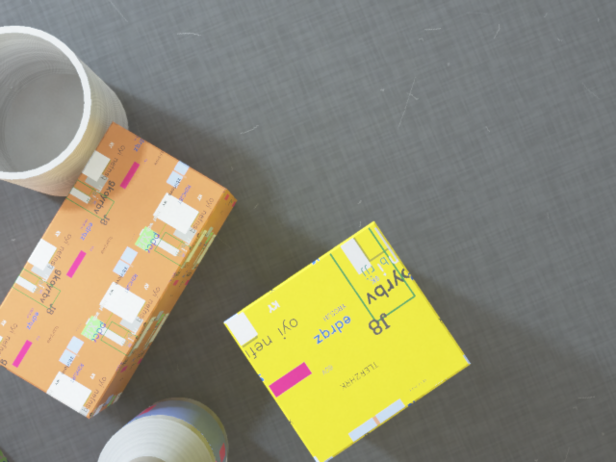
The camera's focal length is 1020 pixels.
d(the box at (109, 271), the spot at (86, 269)) (millimeters) = 11
the box at (109, 271) depth value (millimeters) = 499
camera depth of the spot at (484, 6) (millimeters) = 581
straight-line distance the spot at (512, 346) to the spot at (183, 284) (millimeters) = 187
the spot at (147, 339) camera range (millimeters) = 542
true distance the spot at (484, 6) to the spot at (480, 196) (millimeters) = 109
the spot at (86, 269)/the spot at (325, 118) farther from lens = spot at (325, 118)
